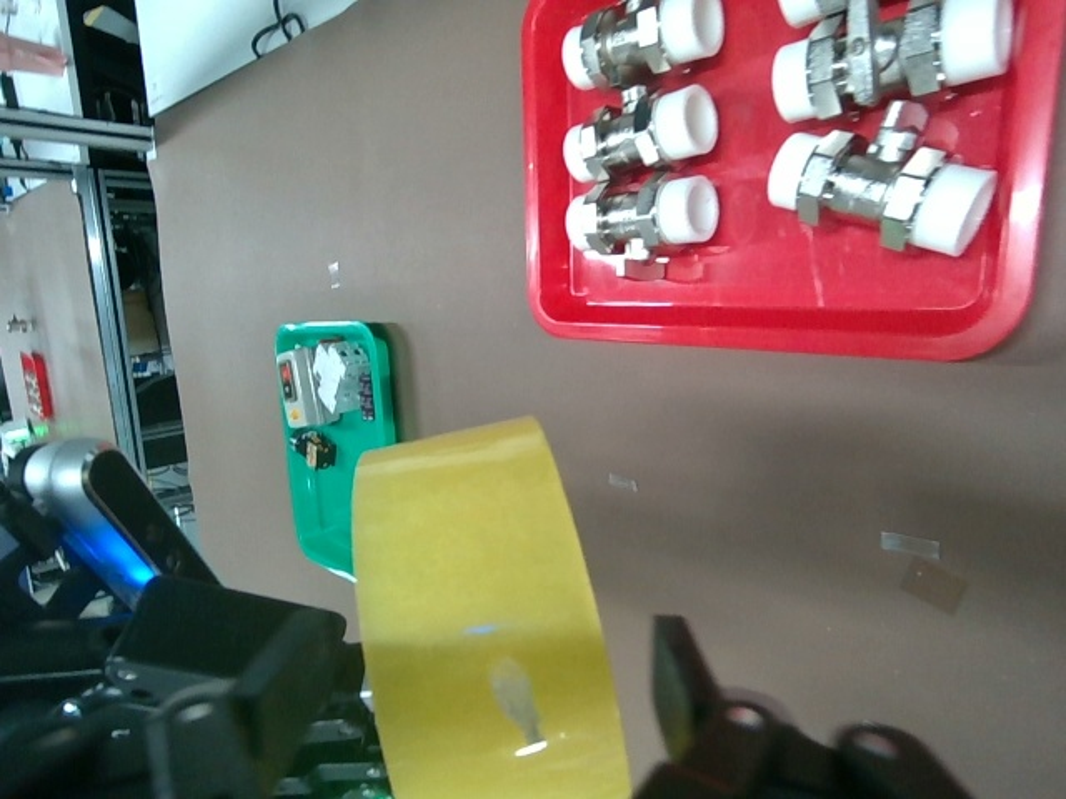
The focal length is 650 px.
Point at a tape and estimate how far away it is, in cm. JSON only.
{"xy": [478, 620], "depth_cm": 16.0}
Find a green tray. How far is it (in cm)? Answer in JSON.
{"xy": [320, 491], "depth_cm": 86.9}
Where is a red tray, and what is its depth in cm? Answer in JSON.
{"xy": [775, 283], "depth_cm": 40.0}
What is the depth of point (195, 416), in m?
1.253
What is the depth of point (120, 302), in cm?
172.0
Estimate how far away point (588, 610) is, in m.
0.163
